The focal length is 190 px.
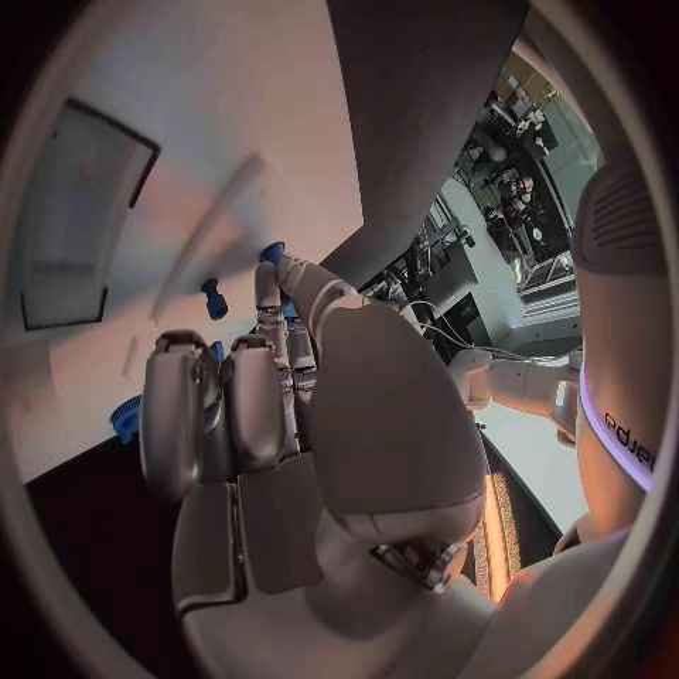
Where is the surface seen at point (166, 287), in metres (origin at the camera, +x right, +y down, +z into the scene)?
(-0.101, -0.024, 0.086)

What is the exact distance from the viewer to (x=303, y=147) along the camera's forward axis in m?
0.08

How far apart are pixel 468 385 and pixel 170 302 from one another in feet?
1.69

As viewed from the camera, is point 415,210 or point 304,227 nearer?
point 304,227

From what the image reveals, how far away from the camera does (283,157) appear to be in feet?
0.27

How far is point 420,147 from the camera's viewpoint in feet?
0.47

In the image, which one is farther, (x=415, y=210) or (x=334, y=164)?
(x=415, y=210)

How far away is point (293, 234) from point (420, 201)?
0.26 m

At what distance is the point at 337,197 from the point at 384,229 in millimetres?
182

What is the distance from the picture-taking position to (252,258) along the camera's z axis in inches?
5.00

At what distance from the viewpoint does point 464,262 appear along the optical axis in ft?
4.17

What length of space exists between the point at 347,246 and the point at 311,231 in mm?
107

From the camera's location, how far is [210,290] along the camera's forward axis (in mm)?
108

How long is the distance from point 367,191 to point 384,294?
1554 millimetres

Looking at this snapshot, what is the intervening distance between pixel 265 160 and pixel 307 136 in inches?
0.99

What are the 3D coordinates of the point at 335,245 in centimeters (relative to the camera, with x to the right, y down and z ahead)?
(0.2, -9.3, 22.6)

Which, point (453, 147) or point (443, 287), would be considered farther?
point (443, 287)

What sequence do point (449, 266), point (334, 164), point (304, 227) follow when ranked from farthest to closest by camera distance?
point (449, 266)
point (304, 227)
point (334, 164)

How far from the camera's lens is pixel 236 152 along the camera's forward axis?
6.2 cm

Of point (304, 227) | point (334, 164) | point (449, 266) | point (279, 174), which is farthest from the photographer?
point (449, 266)

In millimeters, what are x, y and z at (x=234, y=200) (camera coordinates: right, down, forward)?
(-51, -57, 79)

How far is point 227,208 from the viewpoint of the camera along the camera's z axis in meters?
0.08

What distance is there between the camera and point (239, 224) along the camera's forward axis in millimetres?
93
